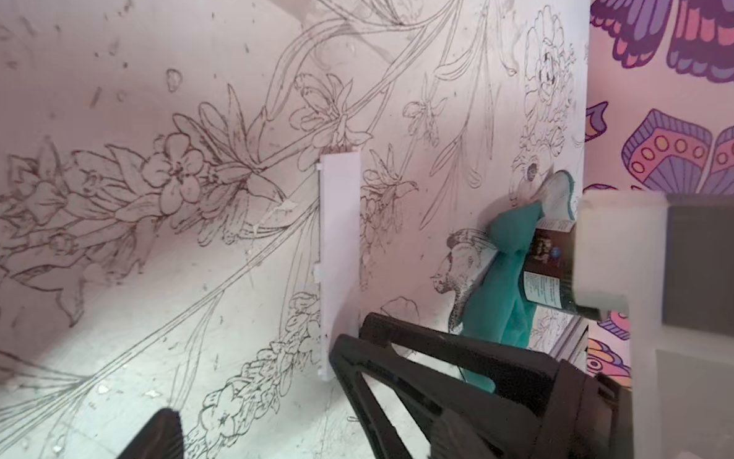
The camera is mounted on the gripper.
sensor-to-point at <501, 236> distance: 31.7 centimeters.
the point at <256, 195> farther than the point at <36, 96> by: 5.8 centimeters.
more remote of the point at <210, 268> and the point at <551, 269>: The point at <551, 269>.
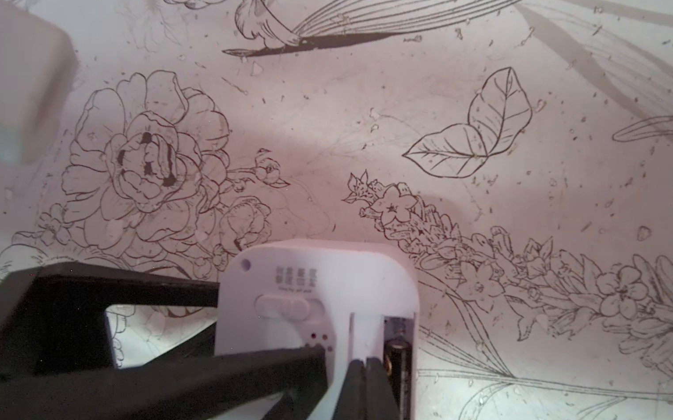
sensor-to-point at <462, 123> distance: 14.4 centimeters.
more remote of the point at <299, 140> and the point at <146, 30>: The point at <146, 30>.
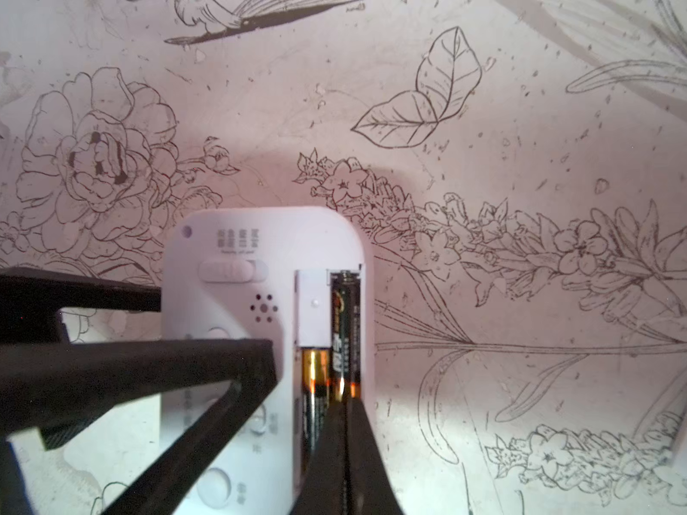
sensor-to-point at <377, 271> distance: 14.1 centimeters.
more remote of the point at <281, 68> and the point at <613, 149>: The point at <281, 68>.
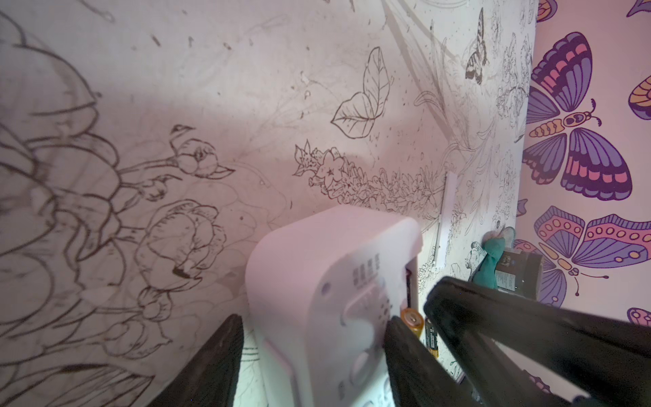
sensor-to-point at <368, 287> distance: 8.4 centimeters.
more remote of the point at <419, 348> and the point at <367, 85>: The point at <367, 85>.
